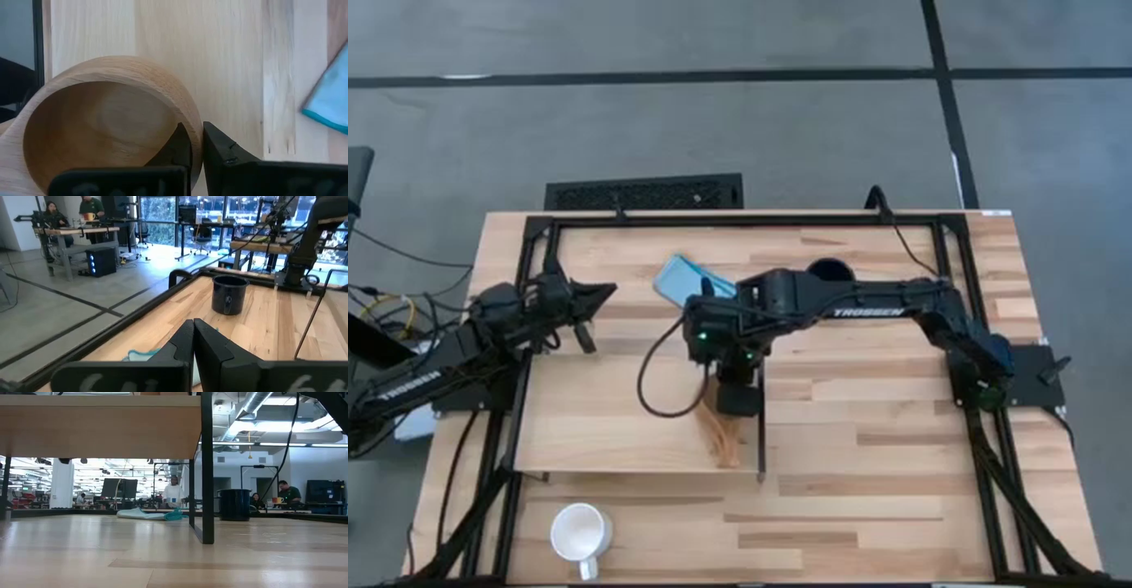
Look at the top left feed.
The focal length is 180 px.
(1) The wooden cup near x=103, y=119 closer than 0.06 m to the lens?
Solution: No.
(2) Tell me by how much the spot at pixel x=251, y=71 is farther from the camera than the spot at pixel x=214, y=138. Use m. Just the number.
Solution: 0.193
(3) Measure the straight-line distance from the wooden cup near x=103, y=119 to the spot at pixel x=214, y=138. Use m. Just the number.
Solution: 0.085
